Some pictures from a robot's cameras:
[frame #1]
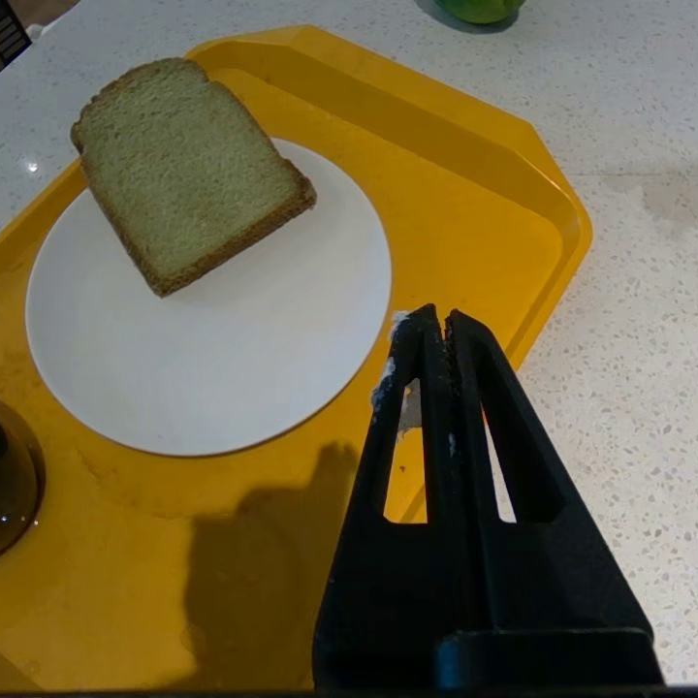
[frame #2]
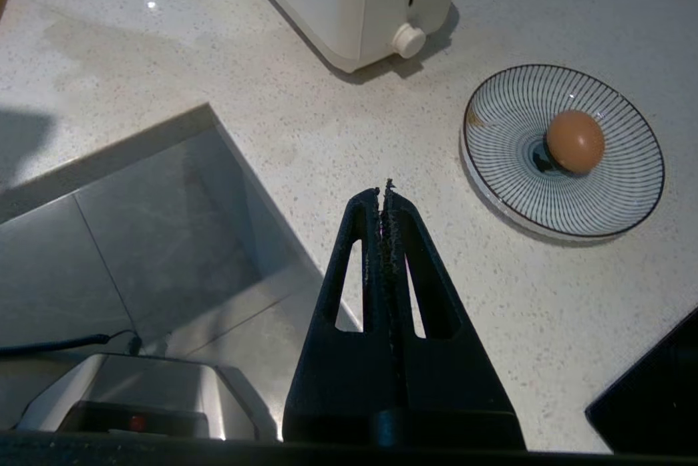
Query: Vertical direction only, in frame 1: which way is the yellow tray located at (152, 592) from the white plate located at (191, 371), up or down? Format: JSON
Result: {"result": "down"}
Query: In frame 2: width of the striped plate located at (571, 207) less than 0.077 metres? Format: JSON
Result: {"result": false}
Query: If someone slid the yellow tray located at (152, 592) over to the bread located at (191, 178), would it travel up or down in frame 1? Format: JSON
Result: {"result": "up"}
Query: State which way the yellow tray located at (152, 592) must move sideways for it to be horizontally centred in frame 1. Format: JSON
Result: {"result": "right"}
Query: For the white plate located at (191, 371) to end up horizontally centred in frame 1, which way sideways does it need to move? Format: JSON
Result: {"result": "right"}
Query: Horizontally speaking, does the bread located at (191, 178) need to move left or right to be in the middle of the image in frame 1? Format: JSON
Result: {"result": "right"}
